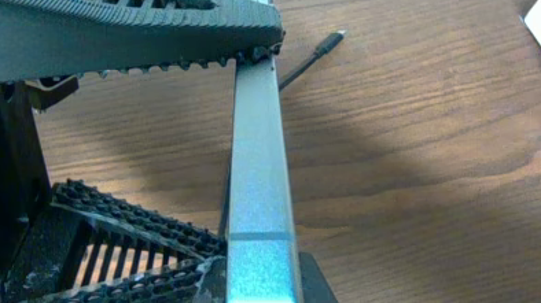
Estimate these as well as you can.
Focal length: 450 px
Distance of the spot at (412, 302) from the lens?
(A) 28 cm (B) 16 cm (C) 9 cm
A
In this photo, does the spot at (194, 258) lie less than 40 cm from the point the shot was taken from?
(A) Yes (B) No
A
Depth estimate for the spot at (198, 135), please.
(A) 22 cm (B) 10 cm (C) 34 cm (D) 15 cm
C
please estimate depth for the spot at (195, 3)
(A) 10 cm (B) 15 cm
A
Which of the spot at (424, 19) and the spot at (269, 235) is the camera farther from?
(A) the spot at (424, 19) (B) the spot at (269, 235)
A
